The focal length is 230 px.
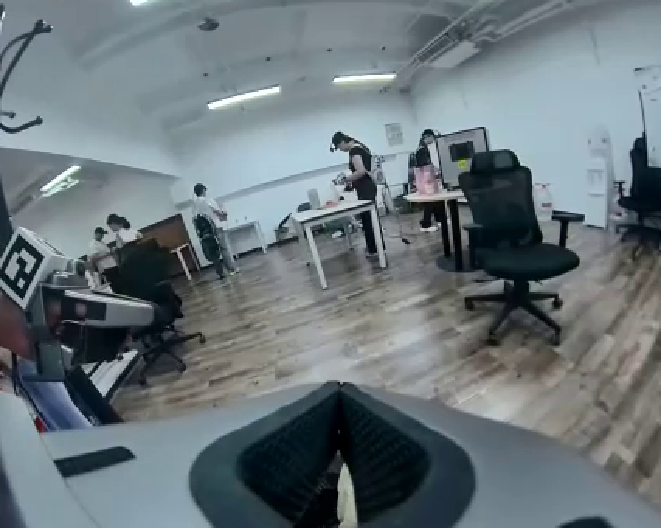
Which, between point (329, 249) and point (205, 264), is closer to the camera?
point (329, 249)

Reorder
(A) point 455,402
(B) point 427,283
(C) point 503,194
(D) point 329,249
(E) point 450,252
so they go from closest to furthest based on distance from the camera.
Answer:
(A) point 455,402
(C) point 503,194
(B) point 427,283
(E) point 450,252
(D) point 329,249

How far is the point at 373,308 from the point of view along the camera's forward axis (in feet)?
5.995

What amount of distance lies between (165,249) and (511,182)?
288.8cm

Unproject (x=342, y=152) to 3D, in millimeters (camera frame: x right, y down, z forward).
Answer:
(249, -2528, 5071)

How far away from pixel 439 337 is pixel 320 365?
2.440 ft

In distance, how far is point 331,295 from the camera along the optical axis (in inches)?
88.35

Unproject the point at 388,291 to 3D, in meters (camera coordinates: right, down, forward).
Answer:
(0.513, 0.239, 2.021)

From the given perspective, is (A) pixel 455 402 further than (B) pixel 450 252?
No

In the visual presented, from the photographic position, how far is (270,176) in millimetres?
4904

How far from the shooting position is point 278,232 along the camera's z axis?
16.899ft

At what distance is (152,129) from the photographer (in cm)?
337.1

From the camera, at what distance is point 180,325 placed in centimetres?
243.9

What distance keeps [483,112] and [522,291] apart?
12.490 ft

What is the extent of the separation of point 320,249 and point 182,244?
10.720ft

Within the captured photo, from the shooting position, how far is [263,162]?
4.779 m

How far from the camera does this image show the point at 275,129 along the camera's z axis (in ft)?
15.177

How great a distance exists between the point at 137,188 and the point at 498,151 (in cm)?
619.4

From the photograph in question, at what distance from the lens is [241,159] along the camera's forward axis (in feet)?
15.270

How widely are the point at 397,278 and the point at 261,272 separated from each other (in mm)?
2262

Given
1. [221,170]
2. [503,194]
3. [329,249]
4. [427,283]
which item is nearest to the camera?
[503,194]

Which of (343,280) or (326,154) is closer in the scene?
(343,280)

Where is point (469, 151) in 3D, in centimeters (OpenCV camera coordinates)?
(109.3, -90.6, 159.8)
